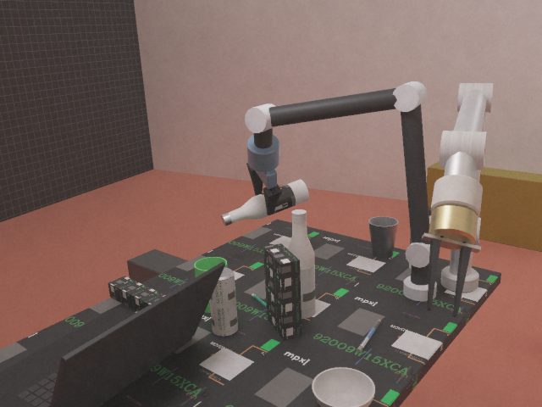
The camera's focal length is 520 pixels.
So how far away from us is the can near (224, 305) in this picture? (in centimeters) Reply in plain English.
Answer: About 102.6 cm from the camera.
How far away from the viewer does pixel (434, 337) sit? (in centimeters) Reply in plain English.
Answer: It's 101.7 cm away.
the bottle near (306, 262) further than 60 cm from cam
Yes or no?
Answer: Yes
Checking: how far is pixel (297, 332) from my camera right now? (in centimeters) Reply in plain English.
Answer: Roughly 103.6 cm from the viewpoint.
Tell me how far into the scene the cup near (383, 236) sits, measured from the camera. (in centimeters) Reply in plain English.
Answer: Around 134.3 cm.
